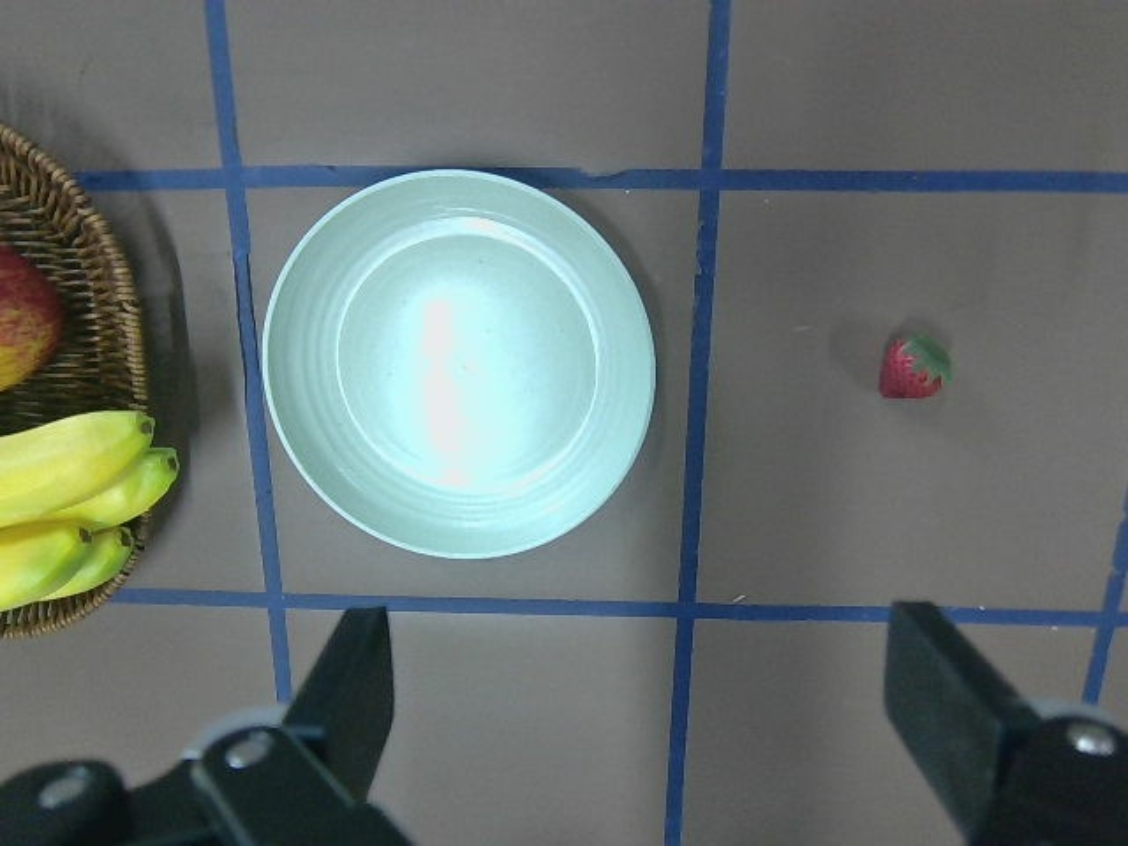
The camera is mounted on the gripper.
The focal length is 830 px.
If a short strip of tape had to go all the way around its width, which is it more likely to reach around, the strawberry @ (919, 365) or the pale mint plate @ (460, 348)?

The strawberry

Would the claim that the pale mint plate @ (460, 348) is larger than the strawberry @ (919, 365) be incorrect for the real objects?

No

